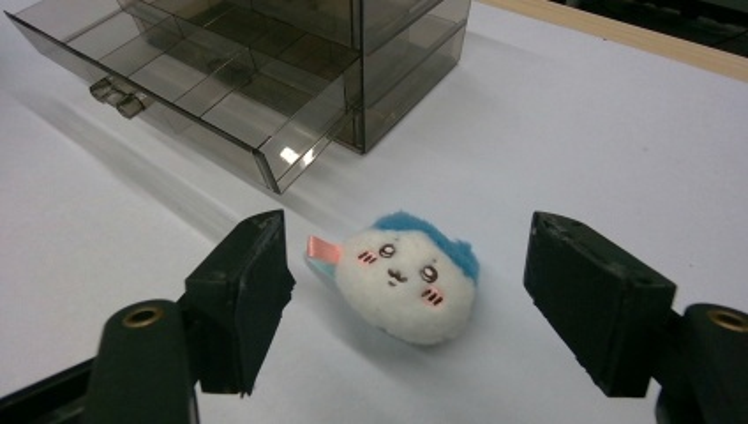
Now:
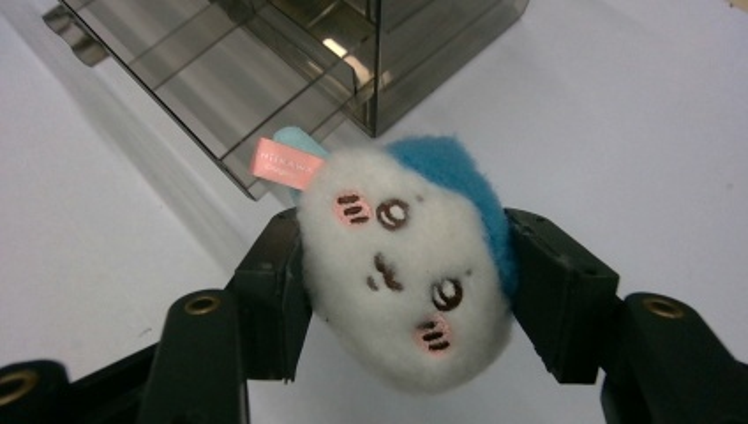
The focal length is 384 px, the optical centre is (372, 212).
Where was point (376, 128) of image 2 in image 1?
[365, 146]
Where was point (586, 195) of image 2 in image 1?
[541, 171]
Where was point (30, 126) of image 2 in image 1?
[62, 185]
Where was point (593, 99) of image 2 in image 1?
[527, 107]
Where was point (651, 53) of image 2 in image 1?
[560, 74]
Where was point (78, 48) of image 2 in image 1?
[119, 104]
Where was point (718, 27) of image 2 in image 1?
[601, 54]
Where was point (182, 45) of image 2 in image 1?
[190, 111]
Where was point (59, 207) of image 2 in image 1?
[93, 243]
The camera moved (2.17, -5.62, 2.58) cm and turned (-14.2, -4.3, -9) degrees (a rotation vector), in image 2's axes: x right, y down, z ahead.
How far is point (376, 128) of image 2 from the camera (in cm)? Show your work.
Match in image 1: (365, 146)
Lens distortion: small
Corrected for the turn = (365, 146) rotated by (14.2, 4.3, 9) degrees = (414, 44)
Shift in y = 44 - 128 = -84 px
Pixels from centre = 44 - 212 = -168 px
Depth = (focal length · move down - pixels from centre · move ahead) / shift = (384 · (-5.62) - (-168) · 2.58) / (-84) = (-2158.08 - (-433.44)) / (-84) = -1724.64 / (-84) = 20.5 cm
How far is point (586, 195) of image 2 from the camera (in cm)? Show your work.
Match in image 1: (541, 171)
Lens distortion: small
Corrected for the turn = (541, 171) rotated by (14.2, 4.3, 9) degrees = (599, 100)
Shift in y = 100 - 195 = -95 px
Pixels from centre = 100 - 212 = -112 px
Depth = (focal length · move down - pixels from centre · move ahead) / shift = (384 · (-5.62) - (-112) · 2.58) / (-95) = (-2158.08 - (-288.96)) / (-95) = -1869.12 / (-95) = 19.7 cm
